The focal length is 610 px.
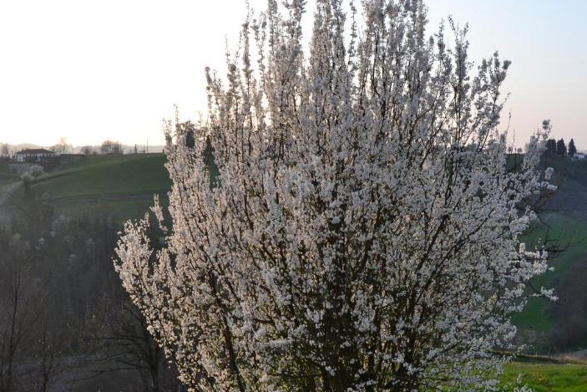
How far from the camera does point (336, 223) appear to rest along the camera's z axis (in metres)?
6.37

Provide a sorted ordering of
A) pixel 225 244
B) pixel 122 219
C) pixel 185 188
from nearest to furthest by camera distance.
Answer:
pixel 225 244
pixel 185 188
pixel 122 219

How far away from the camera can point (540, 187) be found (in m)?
6.97

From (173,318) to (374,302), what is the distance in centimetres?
473

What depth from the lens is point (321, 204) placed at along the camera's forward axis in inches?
260

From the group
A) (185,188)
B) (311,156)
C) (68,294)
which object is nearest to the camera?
(311,156)

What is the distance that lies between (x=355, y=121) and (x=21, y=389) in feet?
79.0

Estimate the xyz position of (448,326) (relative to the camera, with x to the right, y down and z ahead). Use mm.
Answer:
(1690, 1416, 6565)

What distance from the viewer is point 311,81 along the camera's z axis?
7.34 m

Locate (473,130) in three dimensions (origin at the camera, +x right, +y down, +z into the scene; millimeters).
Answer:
(2202, -799, 7433)

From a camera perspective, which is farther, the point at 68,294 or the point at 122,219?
the point at 122,219

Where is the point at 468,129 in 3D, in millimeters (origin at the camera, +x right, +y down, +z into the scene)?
(2147, -811, 7459)

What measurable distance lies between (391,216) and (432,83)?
2.04 metres

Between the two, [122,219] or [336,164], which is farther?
[122,219]

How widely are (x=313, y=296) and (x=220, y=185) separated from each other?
3.04 m

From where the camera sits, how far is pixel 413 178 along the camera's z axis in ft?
22.1

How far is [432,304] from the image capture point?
660cm

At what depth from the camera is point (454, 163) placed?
7.33m

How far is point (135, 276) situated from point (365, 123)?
5.24 m

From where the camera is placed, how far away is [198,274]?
833cm

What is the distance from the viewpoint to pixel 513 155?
795cm

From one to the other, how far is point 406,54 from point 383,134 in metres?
1.51

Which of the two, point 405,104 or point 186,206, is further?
point 186,206
